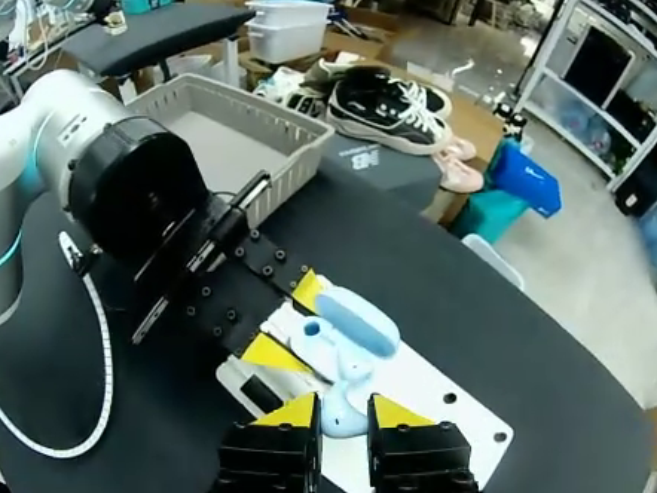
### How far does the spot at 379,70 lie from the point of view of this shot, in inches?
27.0 in

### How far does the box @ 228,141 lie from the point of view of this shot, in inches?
19.2 in

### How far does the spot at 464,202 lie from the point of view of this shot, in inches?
44.7 in

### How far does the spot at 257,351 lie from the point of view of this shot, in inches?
6.2 in

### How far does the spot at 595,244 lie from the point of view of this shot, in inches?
62.0 in

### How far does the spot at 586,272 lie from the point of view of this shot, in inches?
56.2 in

